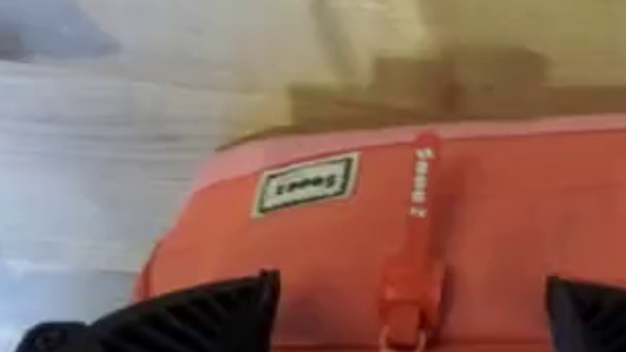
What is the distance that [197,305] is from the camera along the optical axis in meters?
0.164

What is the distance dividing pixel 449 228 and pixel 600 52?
82mm

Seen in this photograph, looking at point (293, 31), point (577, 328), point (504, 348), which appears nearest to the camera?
point (577, 328)

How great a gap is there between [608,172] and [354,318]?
0.285 ft

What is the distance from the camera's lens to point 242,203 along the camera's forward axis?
0.853 feet

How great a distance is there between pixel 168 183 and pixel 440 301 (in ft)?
0.488

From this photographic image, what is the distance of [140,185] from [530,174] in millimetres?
166

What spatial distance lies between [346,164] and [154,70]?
0.090m

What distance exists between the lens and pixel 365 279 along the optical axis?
222mm

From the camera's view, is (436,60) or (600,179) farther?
(436,60)

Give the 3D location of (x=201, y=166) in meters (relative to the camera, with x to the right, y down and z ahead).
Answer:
(-0.043, -0.003, 0.306)

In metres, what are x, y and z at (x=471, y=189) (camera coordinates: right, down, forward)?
(0.049, 0.004, 0.229)

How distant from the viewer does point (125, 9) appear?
0.942ft

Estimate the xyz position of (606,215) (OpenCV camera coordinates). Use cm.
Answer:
(8.6, 1.2, 21.2)

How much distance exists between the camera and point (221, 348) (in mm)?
151

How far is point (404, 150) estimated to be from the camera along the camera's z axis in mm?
245

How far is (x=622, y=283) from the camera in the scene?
20.1 cm

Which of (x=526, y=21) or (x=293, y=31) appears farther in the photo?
(x=293, y=31)

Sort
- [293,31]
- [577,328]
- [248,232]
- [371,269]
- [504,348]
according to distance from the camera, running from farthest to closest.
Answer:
[293,31], [248,232], [371,269], [504,348], [577,328]

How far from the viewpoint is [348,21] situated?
26.5 cm

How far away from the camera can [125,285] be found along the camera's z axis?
34.2 cm

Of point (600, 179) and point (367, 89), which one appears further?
point (367, 89)

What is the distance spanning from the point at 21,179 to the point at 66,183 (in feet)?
0.067
